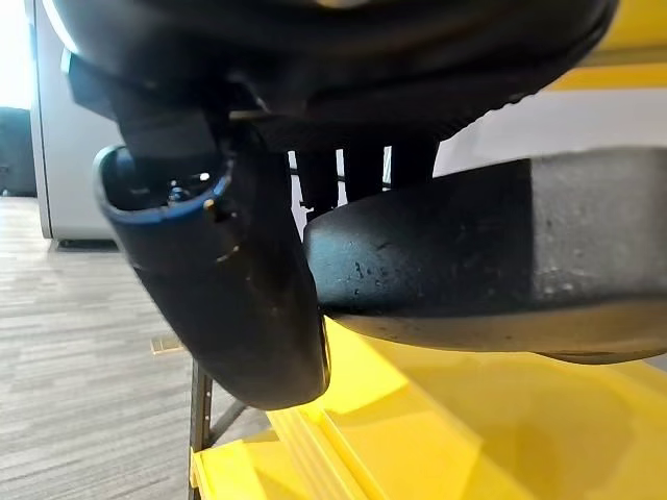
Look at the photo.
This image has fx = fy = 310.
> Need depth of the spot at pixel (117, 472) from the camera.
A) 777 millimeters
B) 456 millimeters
A
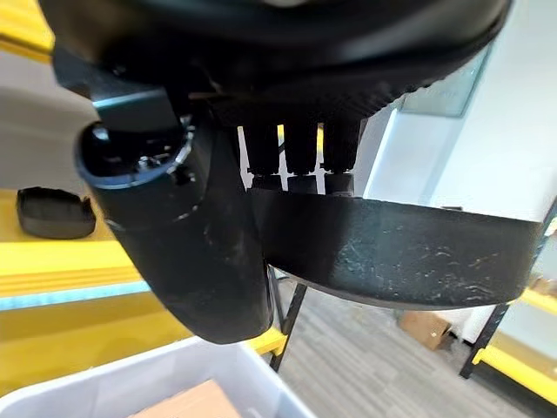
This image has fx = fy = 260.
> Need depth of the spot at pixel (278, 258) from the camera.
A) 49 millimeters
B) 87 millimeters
B
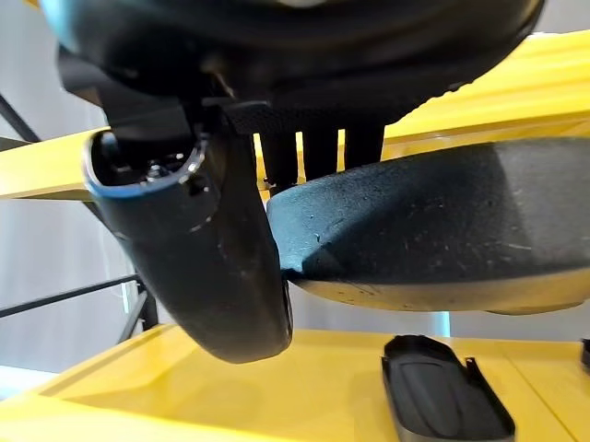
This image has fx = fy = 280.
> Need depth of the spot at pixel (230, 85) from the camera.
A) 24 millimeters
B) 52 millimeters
B
